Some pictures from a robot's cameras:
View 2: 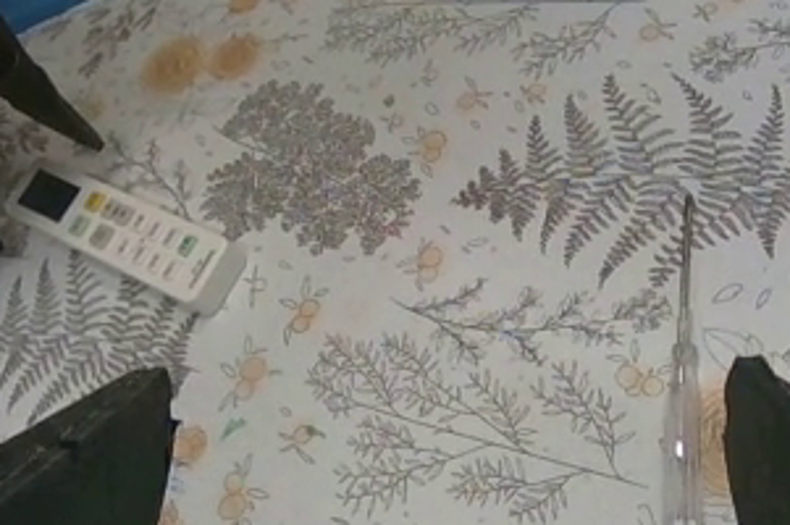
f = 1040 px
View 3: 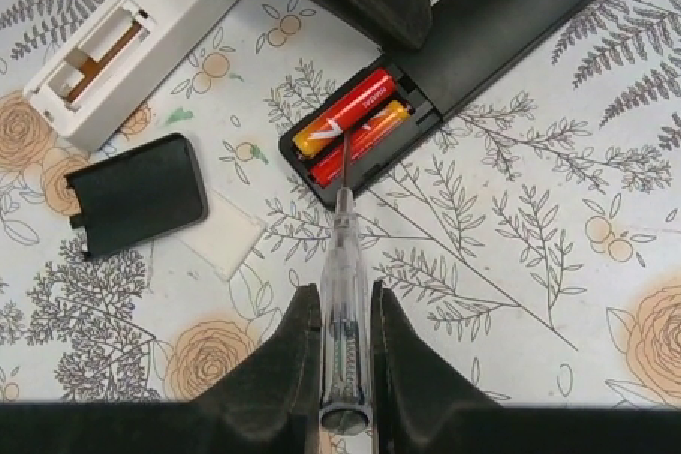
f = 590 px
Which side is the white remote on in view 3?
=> left
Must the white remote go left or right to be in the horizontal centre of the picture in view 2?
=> right
